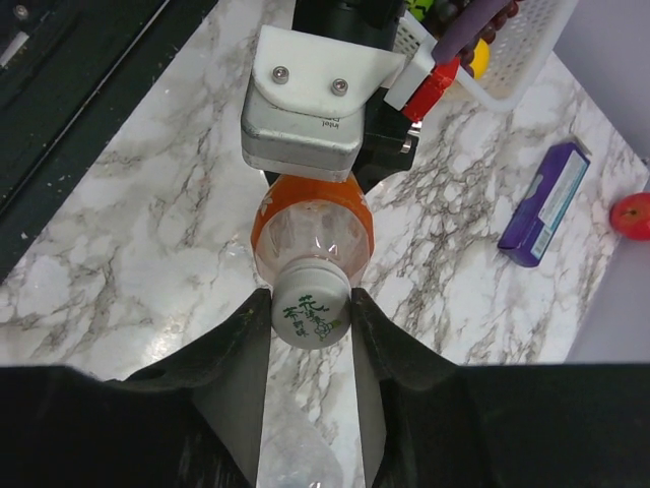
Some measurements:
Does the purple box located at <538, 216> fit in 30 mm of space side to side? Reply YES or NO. NO
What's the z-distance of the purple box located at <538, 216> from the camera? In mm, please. 551 mm
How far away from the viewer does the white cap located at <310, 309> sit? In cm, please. 14.2 cm
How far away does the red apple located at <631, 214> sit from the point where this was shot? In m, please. 0.635 m
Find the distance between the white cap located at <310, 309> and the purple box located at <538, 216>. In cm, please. 51.2 cm
